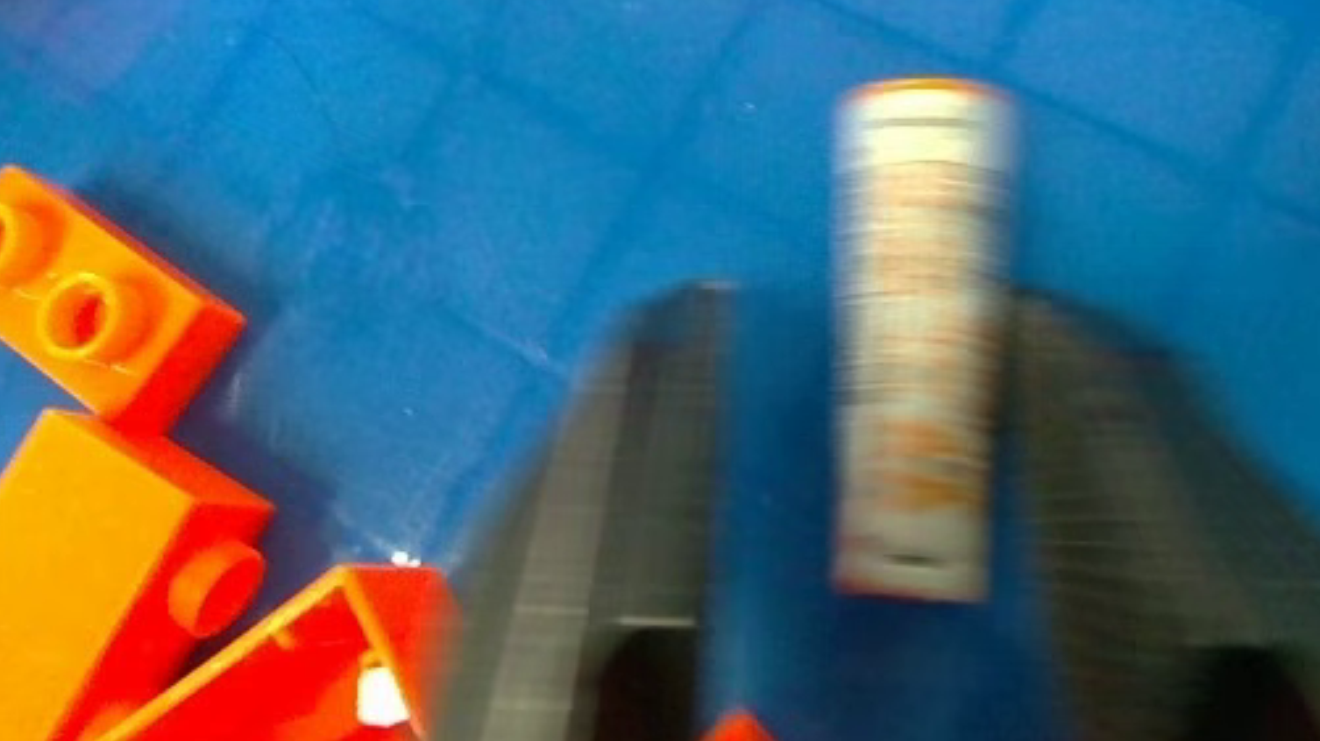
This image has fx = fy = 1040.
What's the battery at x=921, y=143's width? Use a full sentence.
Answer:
The battery at x=921, y=143 is roughly 1.5 cm across.
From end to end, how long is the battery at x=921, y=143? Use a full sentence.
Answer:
End to end, the battery at x=921, y=143 spans about 5.1 cm.
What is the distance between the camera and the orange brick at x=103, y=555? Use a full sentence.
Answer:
The orange brick at x=103, y=555 is at a depth of 9.7 cm.
